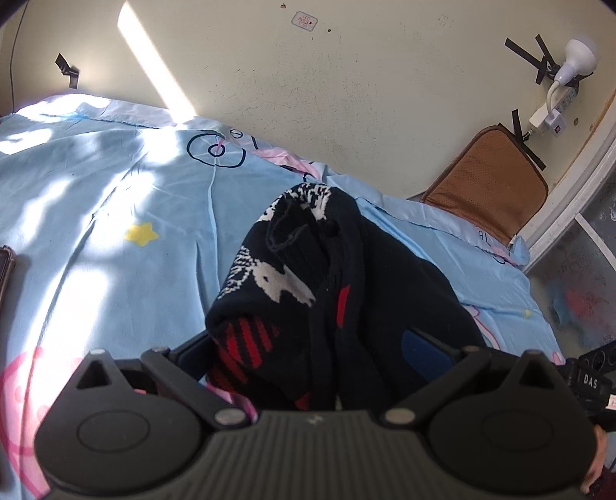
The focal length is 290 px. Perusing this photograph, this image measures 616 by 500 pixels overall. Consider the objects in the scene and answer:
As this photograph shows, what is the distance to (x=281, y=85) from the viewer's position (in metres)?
0.367

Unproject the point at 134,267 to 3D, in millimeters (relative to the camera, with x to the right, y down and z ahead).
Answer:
(-128, 1, 175)

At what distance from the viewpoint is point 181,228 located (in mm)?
220

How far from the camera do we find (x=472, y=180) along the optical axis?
1.656 feet

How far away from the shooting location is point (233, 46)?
1.013 feet

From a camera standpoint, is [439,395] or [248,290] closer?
[439,395]

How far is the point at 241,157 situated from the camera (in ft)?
1.134

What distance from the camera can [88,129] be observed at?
0.813ft

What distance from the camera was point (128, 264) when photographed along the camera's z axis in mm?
174

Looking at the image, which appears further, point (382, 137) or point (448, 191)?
point (448, 191)

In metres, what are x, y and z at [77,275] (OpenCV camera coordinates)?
(-0.162, 0.007, 0.145)

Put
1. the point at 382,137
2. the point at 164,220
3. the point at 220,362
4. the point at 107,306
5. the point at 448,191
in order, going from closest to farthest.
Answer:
the point at 220,362, the point at 107,306, the point at 164,220, the point at 382,137, the point at 448,191

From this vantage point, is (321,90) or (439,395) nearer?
(439,395)

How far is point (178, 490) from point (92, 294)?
16.5cm

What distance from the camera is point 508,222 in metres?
0.614

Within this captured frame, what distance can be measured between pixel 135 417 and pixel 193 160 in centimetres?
31.1

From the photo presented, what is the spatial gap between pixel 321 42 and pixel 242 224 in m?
0.300

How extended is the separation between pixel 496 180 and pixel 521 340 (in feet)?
1.121

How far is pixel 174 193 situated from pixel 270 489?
0.871ft

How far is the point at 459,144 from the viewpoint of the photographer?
18.36 inches

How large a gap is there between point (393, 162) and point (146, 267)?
1.474ft

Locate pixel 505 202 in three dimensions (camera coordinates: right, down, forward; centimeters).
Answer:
(44.9, -15.0, 55.7)

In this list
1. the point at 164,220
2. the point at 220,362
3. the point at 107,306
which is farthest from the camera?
the point at 164,220
